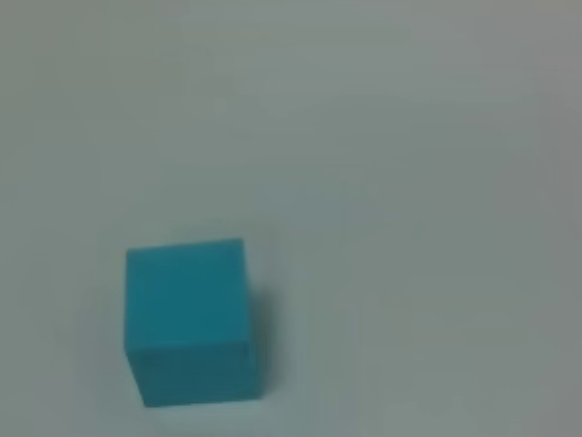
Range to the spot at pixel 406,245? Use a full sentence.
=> Along the camera's viewing axis, the spot at pixel 406,245 is 44.9 centimeters out.
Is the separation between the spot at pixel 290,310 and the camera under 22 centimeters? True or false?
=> False.
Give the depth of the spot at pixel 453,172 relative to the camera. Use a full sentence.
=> The image puts the spot at pixel 453,172 at a depth of 46.9 centimeters.
